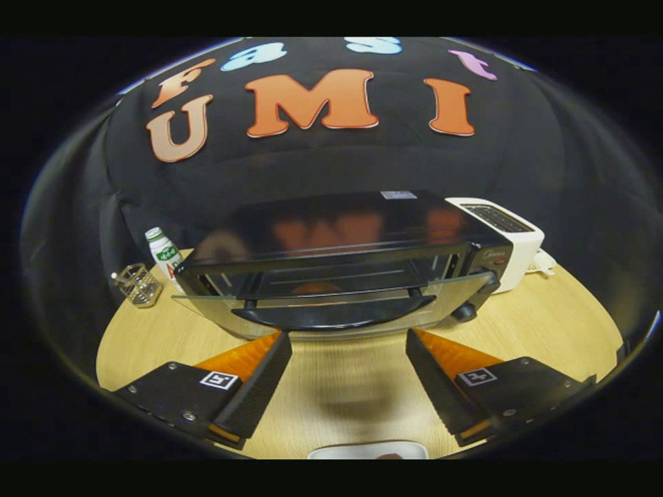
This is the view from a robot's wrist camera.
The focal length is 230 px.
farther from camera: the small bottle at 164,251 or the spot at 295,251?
The small bottle at 164,251 lies farther out.
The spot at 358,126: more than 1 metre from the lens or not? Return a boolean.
false
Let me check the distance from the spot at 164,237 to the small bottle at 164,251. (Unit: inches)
About 1.4 inches apart.
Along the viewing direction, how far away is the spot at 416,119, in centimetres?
About 51.8 centimetres from the camera.
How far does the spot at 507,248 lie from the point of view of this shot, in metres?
Looks like 0.179 metres.
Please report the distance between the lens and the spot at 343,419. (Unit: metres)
Roughly 0.188 metres from the viewpoint.
